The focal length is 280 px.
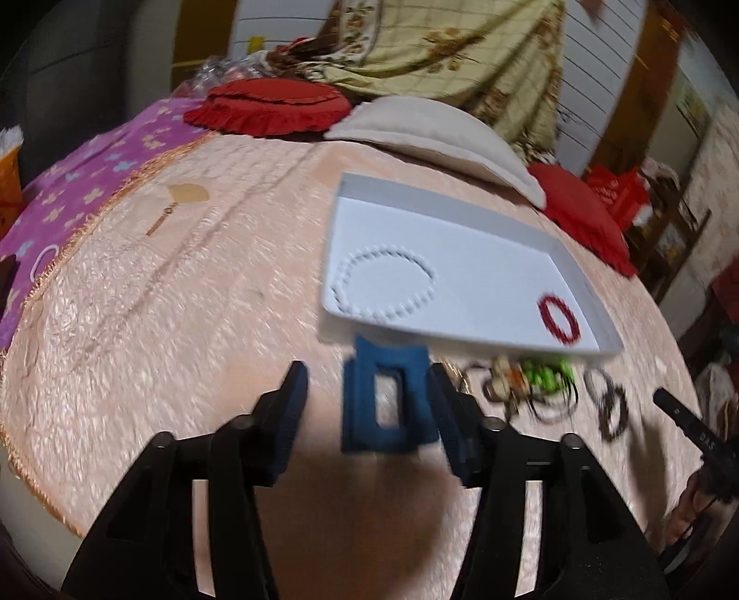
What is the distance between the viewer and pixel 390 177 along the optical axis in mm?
401

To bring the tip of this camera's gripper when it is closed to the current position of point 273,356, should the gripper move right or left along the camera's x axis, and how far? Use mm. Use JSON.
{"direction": "left", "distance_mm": 59}

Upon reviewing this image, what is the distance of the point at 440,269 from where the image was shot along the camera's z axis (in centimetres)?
27.3

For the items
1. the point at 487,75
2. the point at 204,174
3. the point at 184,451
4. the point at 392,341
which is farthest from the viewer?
the point at 487,75

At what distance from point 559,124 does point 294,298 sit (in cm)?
142.1

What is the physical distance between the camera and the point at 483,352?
19.7cm

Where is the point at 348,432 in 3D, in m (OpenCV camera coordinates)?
(-0.009, 0.068, 0.138)

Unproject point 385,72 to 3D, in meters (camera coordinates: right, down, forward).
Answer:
(0.070, -0.811, 0.759)

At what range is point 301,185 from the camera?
30.4 cm

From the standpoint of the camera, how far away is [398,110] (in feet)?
1.477

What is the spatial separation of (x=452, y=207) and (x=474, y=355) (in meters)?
0.211

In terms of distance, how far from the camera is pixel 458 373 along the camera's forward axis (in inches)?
7.68

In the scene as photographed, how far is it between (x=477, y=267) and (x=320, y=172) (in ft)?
0.740

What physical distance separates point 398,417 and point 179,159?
1.486 ft

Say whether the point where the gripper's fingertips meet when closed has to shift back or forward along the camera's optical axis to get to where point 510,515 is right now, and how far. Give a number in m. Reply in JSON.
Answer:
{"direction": "back", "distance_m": 0.088}

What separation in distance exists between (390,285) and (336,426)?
0.127 m

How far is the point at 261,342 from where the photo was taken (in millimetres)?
177

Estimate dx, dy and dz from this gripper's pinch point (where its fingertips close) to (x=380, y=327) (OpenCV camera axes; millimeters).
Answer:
(10, -19, 45)

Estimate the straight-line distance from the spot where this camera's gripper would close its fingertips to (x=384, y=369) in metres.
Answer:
0.034

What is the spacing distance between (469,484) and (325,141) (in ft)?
1.742

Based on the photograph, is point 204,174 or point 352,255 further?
point 204,174

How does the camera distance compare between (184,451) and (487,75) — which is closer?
(184,451)

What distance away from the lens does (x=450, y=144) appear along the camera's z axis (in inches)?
17.35

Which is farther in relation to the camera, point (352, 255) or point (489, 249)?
point (489, 249)

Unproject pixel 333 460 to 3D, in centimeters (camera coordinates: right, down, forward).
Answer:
(-1.8, 8.6, 13.8)

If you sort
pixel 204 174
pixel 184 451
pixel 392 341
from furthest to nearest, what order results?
pixel 204 174, pixel 392 341, pixel 184 451

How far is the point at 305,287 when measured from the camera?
0.716 ft
